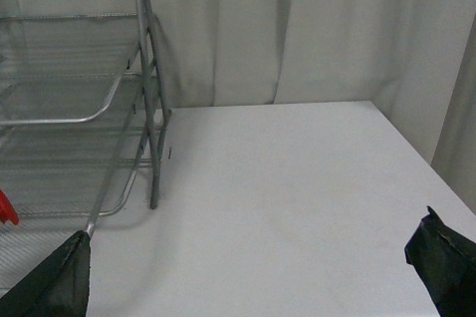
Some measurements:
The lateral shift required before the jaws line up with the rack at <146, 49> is eight centimetres to the left.
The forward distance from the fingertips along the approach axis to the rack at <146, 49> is forty-three centimetres.
